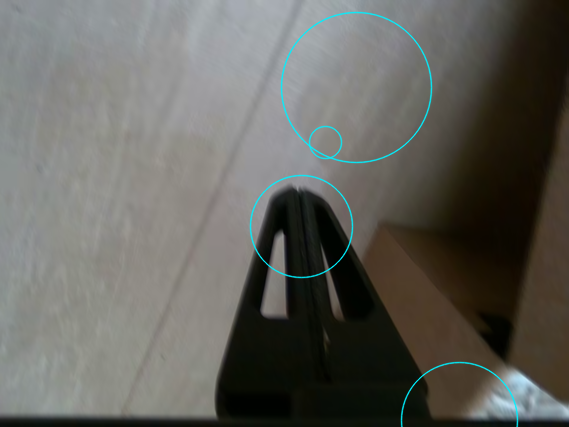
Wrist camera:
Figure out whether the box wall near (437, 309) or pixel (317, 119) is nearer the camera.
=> The box wall near (437, 309)
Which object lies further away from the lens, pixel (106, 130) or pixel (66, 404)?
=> Pixel (66, 404)
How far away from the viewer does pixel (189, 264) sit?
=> 10.2 inches
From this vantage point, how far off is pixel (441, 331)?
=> 7.5 inches
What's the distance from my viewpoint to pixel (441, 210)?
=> 11.0 inches
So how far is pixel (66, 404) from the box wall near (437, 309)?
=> 11.3 inches
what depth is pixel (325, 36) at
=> 8.1 inches
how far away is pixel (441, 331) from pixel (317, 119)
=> 5.2 inches
